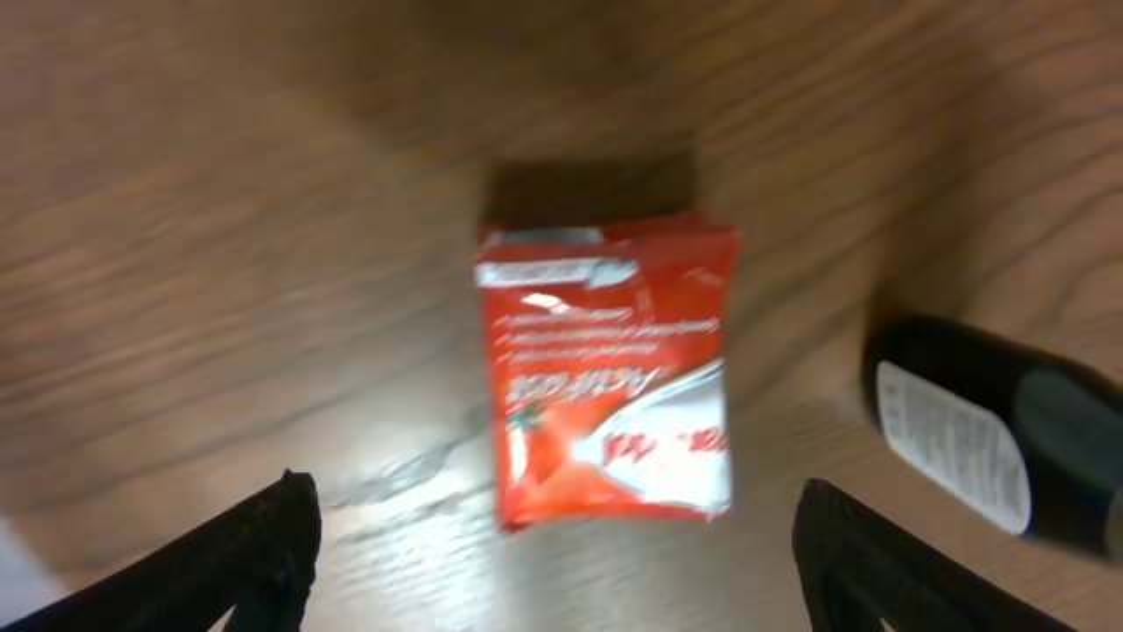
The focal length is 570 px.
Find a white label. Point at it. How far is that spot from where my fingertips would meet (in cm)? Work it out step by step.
Where the fingertips would meet: at (555, 522), depth: about 9.5 cm
White label: at (992, 430), depth: about 14.4 cm
Ahead = object depth - fingertip depth = 14.4 - 9.5 = 4.9 cm
Right of the fingertips: about 11.2 cm
Down from the fingertips: about -0.5 cm
Straight-line distance = sqrt(ahead^2 + right^2 + down^2) = sqrt(4.9^2 + 11.2^2 + (-0.5)^2) = 12.2 cm
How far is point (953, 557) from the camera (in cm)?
22.2
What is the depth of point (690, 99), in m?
0.170
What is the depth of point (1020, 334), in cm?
20.0
